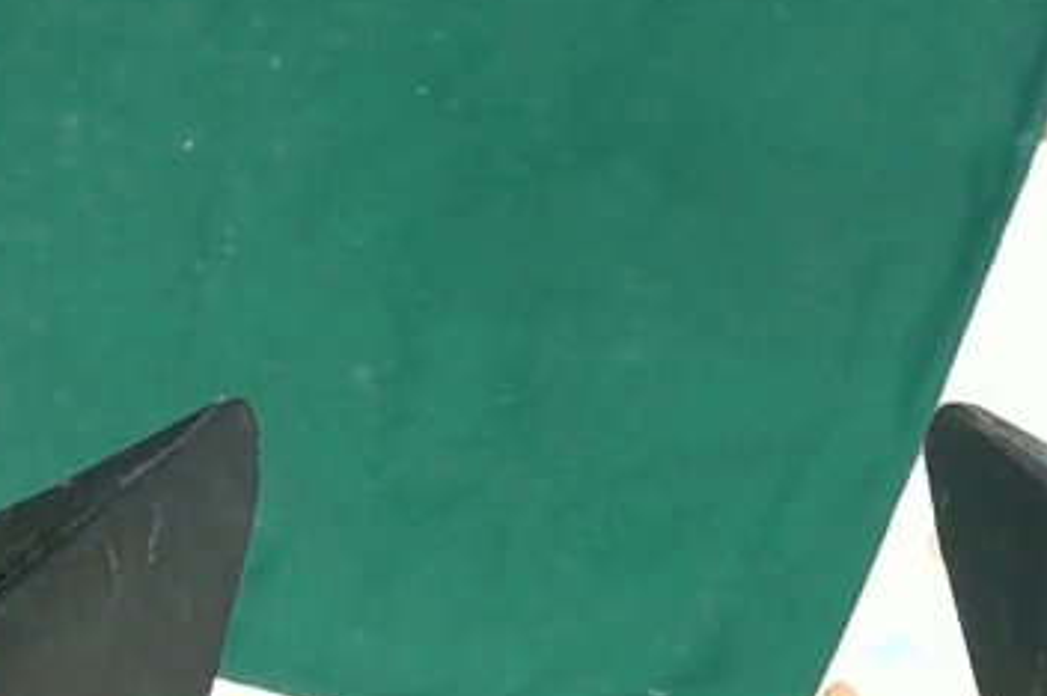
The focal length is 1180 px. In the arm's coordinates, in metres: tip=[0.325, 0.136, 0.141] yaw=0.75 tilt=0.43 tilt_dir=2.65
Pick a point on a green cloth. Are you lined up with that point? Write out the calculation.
Green cloth: at (468, 10)
Where the gripper would land: (677, 110)
Gap right in the picture ≈ -0.045 m
Gap up in the picture ≈ 0.020 m
Picture right, in the arm's axes = (cos(yaw), sin(yaw)) = (cos(0.75), sin(0.75)) = (0.732, 0.682)
Picture up, in the arm's axes = (-sin(yaw), cos(yaw)) = (-0.682, 0.732)
Move = gap right × picture right + gap up × picture up = -0.045 × (0.732, 0.682) + 0.020 × (-0.682, 0.732) = (-0.047, -0.016) m
Goal = tip + move = (0.325, 0.136) + (-0.047, -0.016) = (0.278, 0.120) m
Distance to move = √((-0.047)² + (-0.016)²) = 0.050 m
Lined up (within 0.02 m)? 0.050 ≥ 0.02, so no
